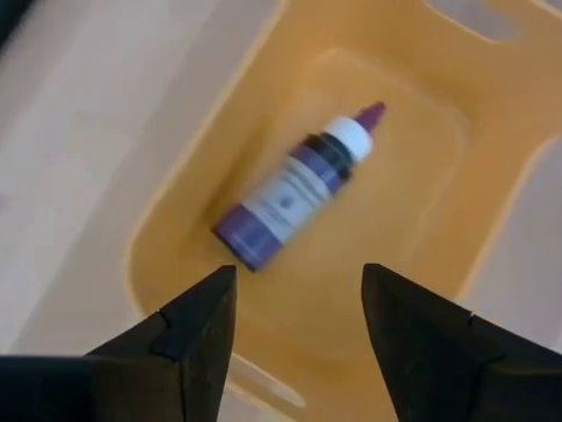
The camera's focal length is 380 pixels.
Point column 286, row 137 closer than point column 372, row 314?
no

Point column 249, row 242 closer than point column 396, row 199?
yes

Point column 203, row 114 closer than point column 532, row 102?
no

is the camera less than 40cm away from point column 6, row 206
yes

